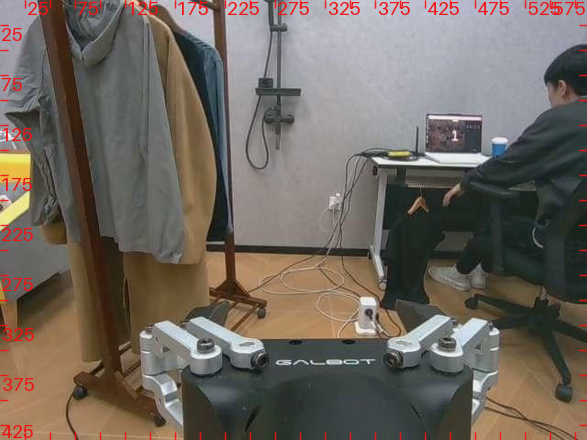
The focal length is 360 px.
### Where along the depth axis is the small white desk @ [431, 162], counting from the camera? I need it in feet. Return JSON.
{"answer_ft": 6.2}

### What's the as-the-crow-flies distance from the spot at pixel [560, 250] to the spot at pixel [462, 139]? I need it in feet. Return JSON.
{"answer_ft": 3.5}

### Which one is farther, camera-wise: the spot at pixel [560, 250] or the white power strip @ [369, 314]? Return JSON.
{"answer": "white power strip @ [369, 314]"}

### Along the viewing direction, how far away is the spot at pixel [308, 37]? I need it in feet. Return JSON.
{"answer_ft": 7.0}

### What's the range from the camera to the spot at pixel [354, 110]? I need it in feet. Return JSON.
{"answer_ft": 7.4}

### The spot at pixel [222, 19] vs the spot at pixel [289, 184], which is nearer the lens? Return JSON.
{"answer": "spot at pixel [222, 19]"}

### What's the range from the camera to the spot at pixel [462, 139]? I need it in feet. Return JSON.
{"answer_ft": 6.9}

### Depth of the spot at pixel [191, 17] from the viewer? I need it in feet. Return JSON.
{"answer_ft": 7.0}

